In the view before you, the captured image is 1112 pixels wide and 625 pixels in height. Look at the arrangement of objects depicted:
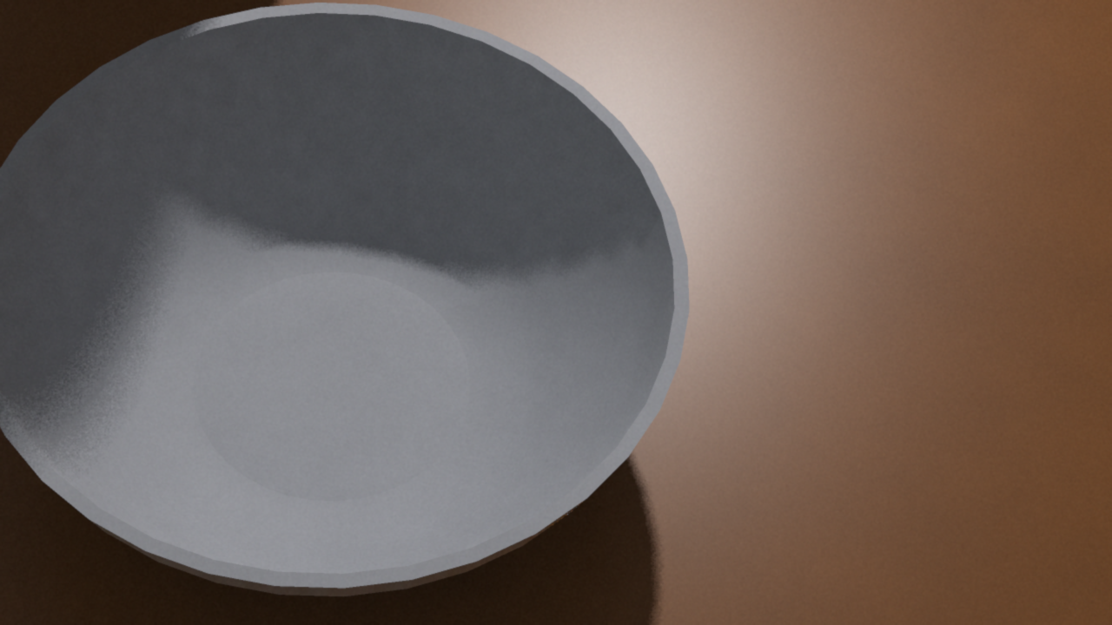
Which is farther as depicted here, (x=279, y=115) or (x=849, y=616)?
(x=279, y=115)

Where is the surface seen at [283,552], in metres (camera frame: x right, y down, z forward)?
(-0.054, 0.048, 0.501)

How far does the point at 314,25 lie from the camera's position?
1.775 feet

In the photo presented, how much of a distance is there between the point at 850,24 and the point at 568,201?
0.107 metres

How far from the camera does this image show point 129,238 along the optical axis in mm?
537

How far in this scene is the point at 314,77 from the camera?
1.796ft

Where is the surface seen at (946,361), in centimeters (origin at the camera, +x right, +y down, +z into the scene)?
(8.5, 1.1, 55.1)

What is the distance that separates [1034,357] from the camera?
553 mm

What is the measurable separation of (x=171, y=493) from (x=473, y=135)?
0.103 m

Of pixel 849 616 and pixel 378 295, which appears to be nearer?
pixel 849 616

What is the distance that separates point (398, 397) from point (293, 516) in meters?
0.036

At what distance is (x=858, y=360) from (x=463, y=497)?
0.313ft

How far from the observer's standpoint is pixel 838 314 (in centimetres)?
55.6

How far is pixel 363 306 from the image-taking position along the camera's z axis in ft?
1.786

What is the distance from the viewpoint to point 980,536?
0.525 m

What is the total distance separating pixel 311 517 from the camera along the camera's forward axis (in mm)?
513

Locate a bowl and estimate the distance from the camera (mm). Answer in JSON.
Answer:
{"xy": [332, 298], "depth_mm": 545}
